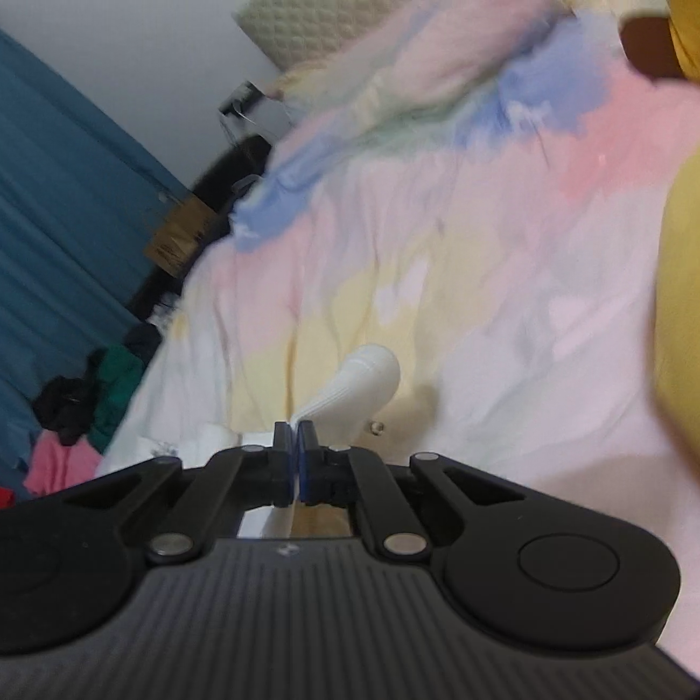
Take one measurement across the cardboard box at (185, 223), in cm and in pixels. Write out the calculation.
Physical size ~ 26.6 cm
Edge pixels: (158, 265), (201, 201)
Size in pixels = sqrt((201 - 158)**2 + (265 - 201)**2) = 77 px
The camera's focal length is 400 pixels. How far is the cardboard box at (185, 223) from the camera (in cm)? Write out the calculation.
Depth = focal length * physical size / size in pixels = 400 * 26.6 / 77 = 138.2 cm
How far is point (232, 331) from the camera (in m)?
0.50
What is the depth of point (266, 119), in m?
1.23
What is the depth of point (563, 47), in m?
0.32
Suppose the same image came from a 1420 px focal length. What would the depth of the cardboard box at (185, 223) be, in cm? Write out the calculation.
Depth = focal length * physical size / size in pixels = 1420 * 26.6 / 77 = 490.5 cm
